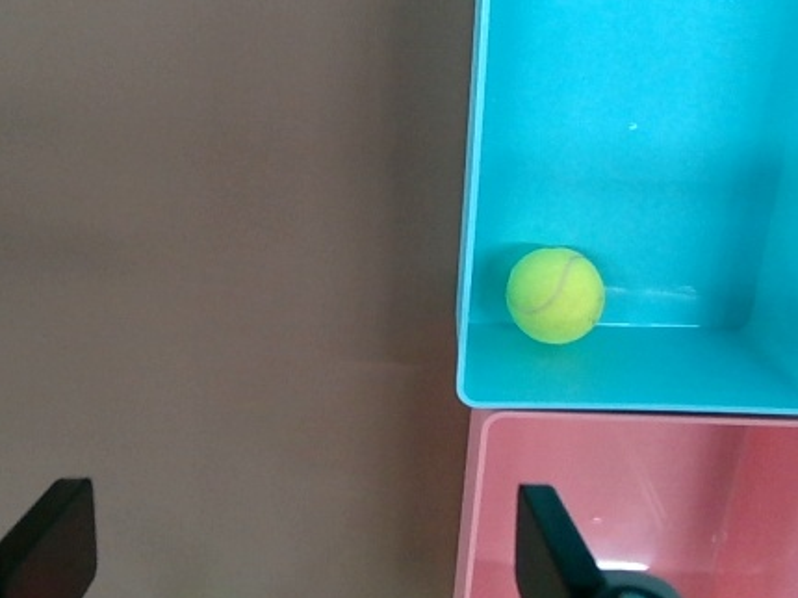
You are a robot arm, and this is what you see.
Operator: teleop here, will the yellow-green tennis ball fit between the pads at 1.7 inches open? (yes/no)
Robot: No.
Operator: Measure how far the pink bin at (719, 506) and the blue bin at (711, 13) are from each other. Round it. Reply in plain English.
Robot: It's about 16 inches.
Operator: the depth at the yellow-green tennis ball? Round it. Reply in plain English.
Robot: Its depth is about 19 inches.
